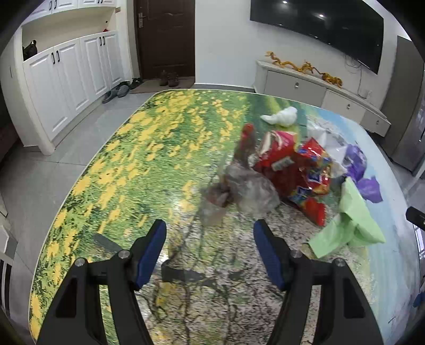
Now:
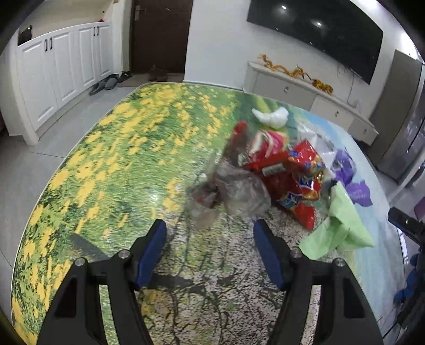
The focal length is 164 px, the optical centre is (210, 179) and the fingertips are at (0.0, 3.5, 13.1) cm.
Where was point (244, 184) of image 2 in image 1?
[254, 183]
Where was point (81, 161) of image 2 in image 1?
[103, 168]
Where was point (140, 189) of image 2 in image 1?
[158, 191]
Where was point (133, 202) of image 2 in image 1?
[152, 204]
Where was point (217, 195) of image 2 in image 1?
[229, 195]
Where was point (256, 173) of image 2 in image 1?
[265, 173]
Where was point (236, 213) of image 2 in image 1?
[247, 211]
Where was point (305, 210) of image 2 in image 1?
[316, 206]
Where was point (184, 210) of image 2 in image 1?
[198, 209]
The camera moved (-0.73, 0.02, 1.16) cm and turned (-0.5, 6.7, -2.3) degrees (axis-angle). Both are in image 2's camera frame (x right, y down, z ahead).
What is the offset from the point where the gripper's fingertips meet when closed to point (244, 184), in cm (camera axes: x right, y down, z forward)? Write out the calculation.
Same point in image 1: (254, 183)
Lens distortion: small
Corrected for the turn = (254, 183) rotated by (0.5, -6.7, 2.3) degrees = (234, 183)
Parallax in x = 234 - 244 = -10 px
Pixels from centre = 234 - 210 = 24 px
Depth = (focal length * move right - pixels from centre * move ahead) / parallax = (164 * (-0.73) - 24 * 1.16) / (-10) = (-119.72 - 27.84) / (-10) = -147.56 / (-10) = 14.8 cm
Right of the camera = (x - centre x) * depth / focal length = (244 - 210) * 14.8 / 164 = 3.1 cm
Down from the camera = (y - centre y) * depth / focal length = (184 - 179) * 14.8 / 164 = 0.5 cm
From the fingertips = (right, down, depth) - fingertips = (3.1, 0.5, 14.8) - (0.0, 3.5, 13.1) = (3.1, -3.0, 1.7) cm
Would the fingertips close on that exact spot? no
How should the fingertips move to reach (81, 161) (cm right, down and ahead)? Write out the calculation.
Same point in image 1: (103, 168)
Lens distortion: too large to triangulate
Depth by eye ~ 16.2 cm
Right of the camera ~ -16.5 cm
Down from the camera ~ -2.3 cm
From the fingertips = (right, down, depth) - fingertips = (-16.5, -2.3, 16.2) - (0.0, 3.5, 13.1) = (-16.5, -5.8, 3.1) cm
Would the fingertips close on that exact spot? no
